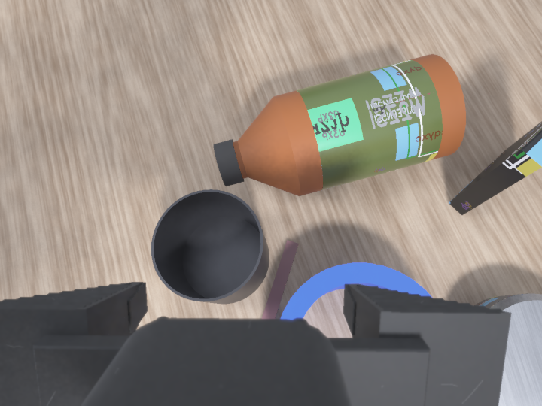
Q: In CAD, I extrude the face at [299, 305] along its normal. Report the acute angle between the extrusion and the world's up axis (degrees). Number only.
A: 0
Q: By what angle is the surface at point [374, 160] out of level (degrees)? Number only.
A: 65
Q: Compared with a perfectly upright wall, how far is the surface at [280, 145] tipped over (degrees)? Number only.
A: 49
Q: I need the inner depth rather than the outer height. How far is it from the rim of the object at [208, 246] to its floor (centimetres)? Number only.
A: 6
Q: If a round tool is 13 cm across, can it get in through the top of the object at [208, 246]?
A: No.
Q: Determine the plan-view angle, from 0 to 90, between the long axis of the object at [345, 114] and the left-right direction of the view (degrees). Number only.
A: 15
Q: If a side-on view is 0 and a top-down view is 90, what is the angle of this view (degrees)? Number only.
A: 73
